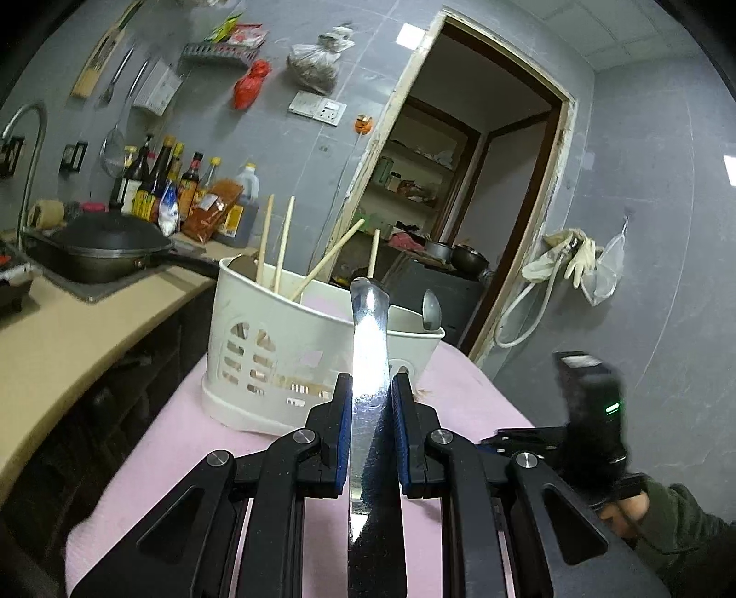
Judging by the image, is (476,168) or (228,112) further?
(476,168)

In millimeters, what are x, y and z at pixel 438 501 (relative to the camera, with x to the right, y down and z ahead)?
(61, 168, 202)

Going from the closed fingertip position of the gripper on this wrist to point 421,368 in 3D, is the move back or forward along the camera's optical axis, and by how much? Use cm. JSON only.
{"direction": "forward", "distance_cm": 9.5}

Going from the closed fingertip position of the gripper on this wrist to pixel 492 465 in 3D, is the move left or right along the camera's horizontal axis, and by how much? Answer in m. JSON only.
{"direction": "right", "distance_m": 0.037}

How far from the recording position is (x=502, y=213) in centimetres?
145.5

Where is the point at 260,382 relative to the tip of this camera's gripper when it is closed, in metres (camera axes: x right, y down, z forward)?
(-0.080, 0.018, 0.063)

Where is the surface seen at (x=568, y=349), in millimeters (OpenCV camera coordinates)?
(696, 135, 800)

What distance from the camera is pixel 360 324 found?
0.147 metres

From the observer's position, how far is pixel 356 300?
15.9 cm

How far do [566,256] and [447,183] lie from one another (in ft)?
4.982

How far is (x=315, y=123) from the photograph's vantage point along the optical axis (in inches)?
28.94

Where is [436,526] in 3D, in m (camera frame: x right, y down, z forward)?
(0.054, 0.173, 0.173)

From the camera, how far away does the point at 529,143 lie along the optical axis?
4.253 feet

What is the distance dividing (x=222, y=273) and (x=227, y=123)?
2.785ft

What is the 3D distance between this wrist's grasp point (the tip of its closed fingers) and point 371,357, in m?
0.013

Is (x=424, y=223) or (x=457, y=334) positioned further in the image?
(x=424, y=223)

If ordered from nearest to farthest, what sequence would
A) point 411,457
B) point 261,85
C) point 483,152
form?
point 411,457, point 261,85, point 483,152

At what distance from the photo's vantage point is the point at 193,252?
0.553 m

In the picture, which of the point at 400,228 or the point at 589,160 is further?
the point at 400,228

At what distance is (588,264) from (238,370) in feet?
3.288

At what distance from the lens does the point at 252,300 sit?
17.4cm

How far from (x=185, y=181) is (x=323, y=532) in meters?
0.926

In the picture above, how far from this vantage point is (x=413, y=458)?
7.3 centimetres

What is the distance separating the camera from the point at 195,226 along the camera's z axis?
2.125 ft

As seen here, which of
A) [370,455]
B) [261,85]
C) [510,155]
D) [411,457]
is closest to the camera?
[411,457]

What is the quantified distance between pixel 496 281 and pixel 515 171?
0.849 m

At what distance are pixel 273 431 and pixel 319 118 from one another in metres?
0.876
